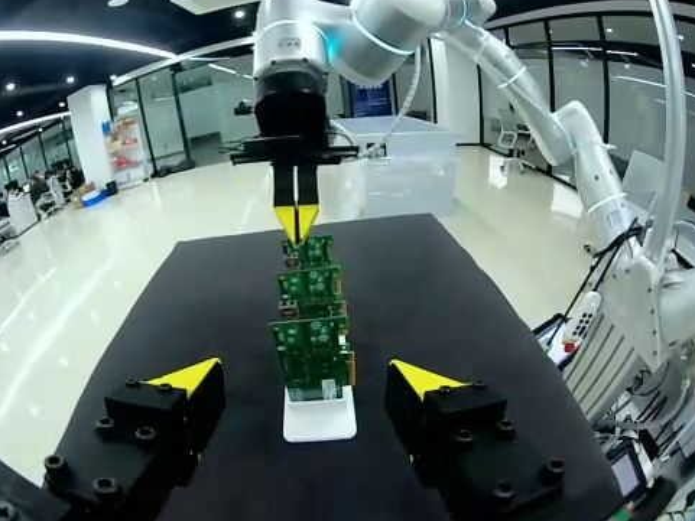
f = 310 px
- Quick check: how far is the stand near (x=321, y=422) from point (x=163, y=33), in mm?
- I get 5240 mm.
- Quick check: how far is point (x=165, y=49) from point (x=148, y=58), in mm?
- I get 454 mm.
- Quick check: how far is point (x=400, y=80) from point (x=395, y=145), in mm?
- I get 3491 mm.
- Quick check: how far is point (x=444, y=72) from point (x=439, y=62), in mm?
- I get 226 mm.
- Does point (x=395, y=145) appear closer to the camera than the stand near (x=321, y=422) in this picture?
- No
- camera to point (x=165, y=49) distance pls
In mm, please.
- It's roughly 3635 mm from the lens.
